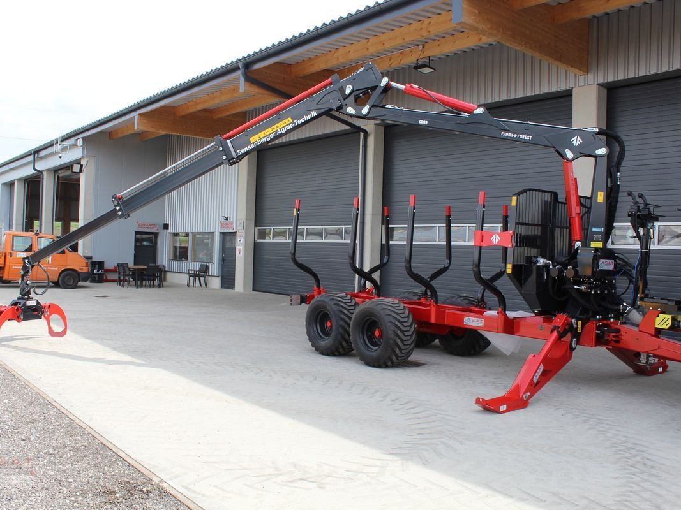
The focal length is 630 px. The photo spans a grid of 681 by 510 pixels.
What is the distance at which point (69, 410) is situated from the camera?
5.58m

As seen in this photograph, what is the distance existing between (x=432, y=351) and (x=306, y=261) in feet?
29.3

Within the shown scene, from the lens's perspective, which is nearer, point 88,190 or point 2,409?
point 2,409

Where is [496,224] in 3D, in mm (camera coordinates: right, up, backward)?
(3220, 640, -13026)

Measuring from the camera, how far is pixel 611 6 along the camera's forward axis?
9.71 meters

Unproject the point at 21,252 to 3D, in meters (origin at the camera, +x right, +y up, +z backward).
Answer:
(-9.85, 0.07, -19.23)

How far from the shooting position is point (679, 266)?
33.7 ft

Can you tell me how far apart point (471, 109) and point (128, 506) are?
553 cm

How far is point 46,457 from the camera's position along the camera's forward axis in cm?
440

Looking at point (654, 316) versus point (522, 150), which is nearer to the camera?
point (654, 316)

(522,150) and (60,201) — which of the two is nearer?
(522,150)

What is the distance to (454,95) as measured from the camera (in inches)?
531

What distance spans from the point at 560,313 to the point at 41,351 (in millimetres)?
6679

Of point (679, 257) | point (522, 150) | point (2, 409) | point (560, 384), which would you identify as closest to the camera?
point (2, 409)

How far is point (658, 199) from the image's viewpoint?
10596mm

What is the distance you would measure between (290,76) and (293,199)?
15.9 feet

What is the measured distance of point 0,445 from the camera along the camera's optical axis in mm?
4635

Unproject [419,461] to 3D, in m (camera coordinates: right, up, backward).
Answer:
(0.58, -1.51, -4.59)

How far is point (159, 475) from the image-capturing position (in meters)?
4.15

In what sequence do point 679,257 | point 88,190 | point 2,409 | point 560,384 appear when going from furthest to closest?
point 88,190
point 679,257
point 560,384
point 2,409

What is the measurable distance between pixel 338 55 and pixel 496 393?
868cm

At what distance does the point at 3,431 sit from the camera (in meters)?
4.95

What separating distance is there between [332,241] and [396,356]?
9.70 metres
